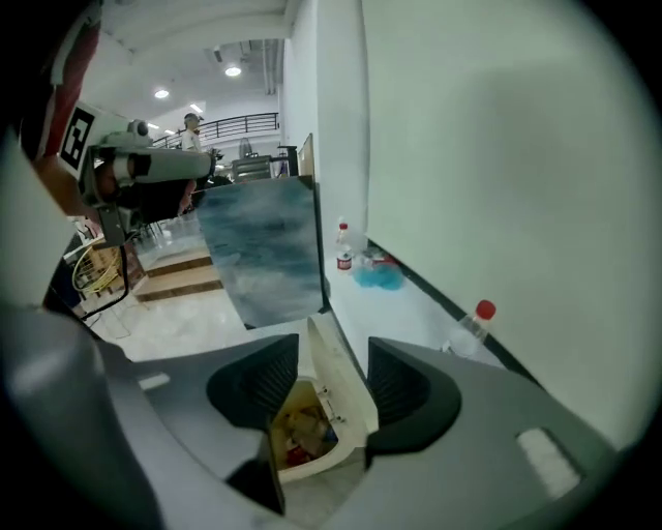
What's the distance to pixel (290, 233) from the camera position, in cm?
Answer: Approx. 67.6 centimetres.
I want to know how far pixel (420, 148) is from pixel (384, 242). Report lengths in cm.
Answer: Approx. 38.0 centimetres.
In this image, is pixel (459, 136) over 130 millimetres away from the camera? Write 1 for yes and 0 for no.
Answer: 1
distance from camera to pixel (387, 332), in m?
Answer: Approx. 0.425 metres.
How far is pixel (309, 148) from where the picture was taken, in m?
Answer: Approx. 0.650 metres.
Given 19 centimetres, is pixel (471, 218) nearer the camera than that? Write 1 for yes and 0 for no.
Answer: 0
